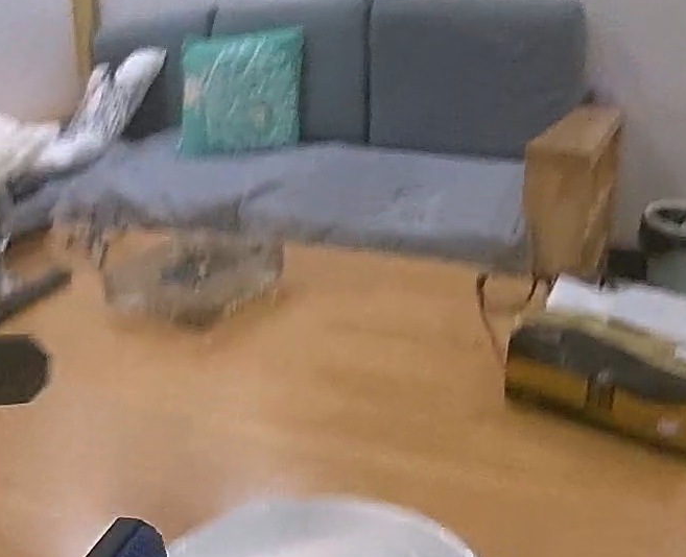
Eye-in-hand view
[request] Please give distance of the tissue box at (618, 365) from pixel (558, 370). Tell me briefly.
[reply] 42 millimeters or so.
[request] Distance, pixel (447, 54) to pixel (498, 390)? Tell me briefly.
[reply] Approximately 1367 millimeters.
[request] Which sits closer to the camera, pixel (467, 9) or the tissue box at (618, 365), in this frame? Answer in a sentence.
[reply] The tissue box at (618, 365) is nearer the lens.
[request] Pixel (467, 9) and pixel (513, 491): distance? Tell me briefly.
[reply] Best guess: 1510 millimeters.
